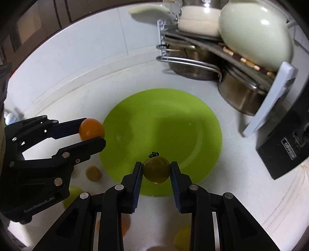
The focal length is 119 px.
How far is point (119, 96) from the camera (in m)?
0.295
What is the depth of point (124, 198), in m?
0.071
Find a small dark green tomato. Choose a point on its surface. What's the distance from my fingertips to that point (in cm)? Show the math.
Where the fingertips would meet: at (157, 165), depth: about 12.9 cm
Small dark green tomato: at (156, 169), depth: about 10.7 cm
Forward = object depth - fingertip depth = 10.7 - 12.9 = -2.2 cm
Right of the fingertips: about -0.1 cm
Down from the fingertips: about -0.2 cm
Total distance = sqrt(forward^2 + right^2 + down^2) = sqrt((-2.2)^2 + (-0.1)^2 + (-0.2)^2) = 2.2 cm
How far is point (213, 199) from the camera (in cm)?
6.5
